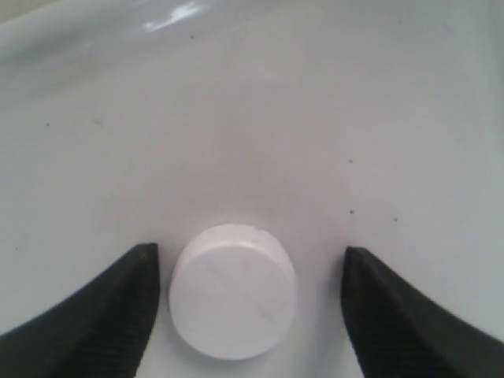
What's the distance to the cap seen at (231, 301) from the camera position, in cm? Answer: 11.0 cm
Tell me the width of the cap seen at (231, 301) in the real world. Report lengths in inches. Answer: 1.4 in
